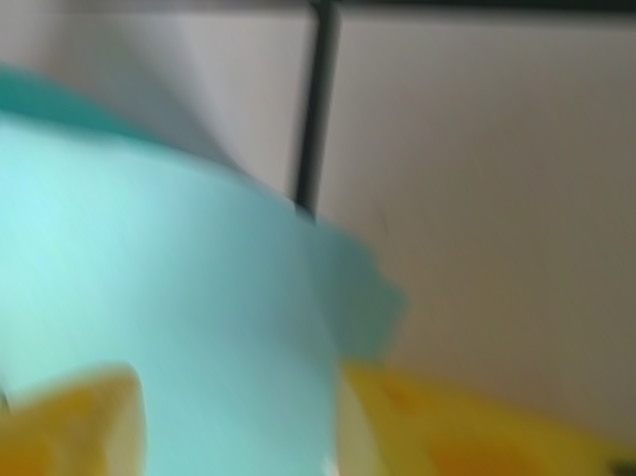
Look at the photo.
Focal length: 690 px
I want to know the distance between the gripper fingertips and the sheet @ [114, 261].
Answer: The separation between the fingertips and the sheet @ [114, 261] measures 3.2 centimetres.
